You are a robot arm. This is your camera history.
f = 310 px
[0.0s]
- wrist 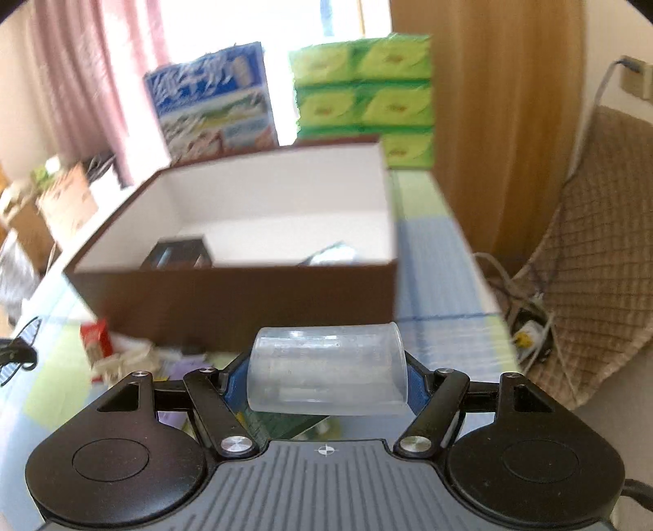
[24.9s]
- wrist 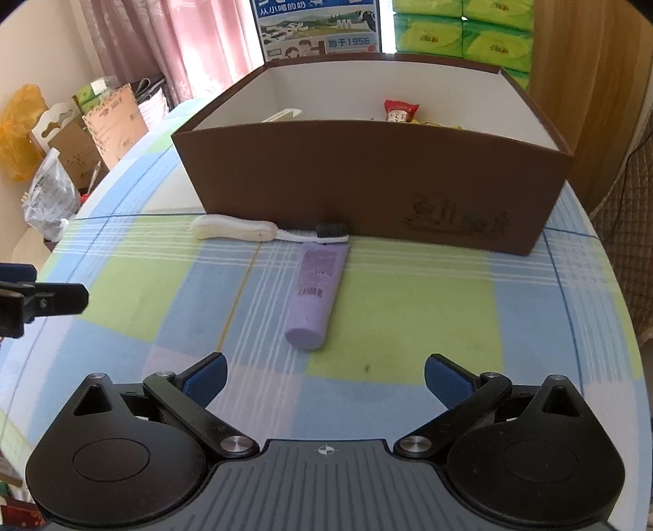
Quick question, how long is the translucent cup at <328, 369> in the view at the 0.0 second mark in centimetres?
I'd put the translucent cup at <328, 369> in the view at the 0.0 second mark at 6.2 centimeters.
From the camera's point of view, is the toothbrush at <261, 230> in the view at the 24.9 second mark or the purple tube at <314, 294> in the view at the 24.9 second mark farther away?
That would be the toothbrush.
